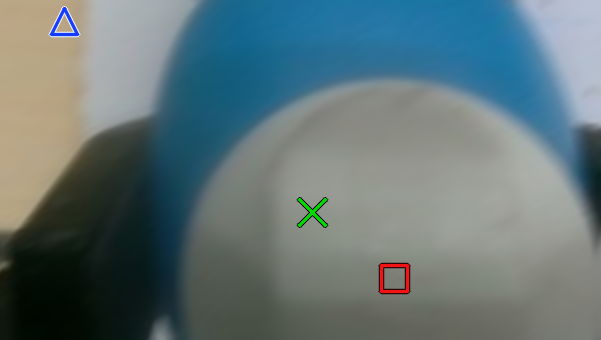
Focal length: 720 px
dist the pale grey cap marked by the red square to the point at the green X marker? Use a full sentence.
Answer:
Between the pale grey cap marked by the red square and the point at the green X marker, the distance is 1.0 centimetres.
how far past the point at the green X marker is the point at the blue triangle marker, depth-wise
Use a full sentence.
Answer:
Behind the point at the green X marker, at a greater camera distance, sits the point at the blue triangle marker, by 39.3 centimetres.
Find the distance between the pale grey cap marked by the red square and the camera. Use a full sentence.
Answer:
The camera depth at the pale grey cap marked by the red square is 6.7 centimetres.
